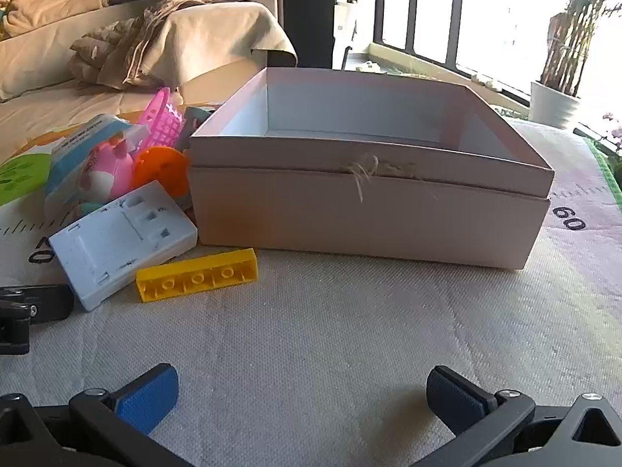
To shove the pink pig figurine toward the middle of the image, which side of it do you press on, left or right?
Left.
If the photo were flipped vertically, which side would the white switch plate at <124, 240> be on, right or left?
Left.
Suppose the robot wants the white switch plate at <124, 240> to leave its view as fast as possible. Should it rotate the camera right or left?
Right.
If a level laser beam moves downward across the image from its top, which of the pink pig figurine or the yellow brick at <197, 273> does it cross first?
The pink pig figurine.
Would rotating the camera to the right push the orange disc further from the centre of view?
Yes.
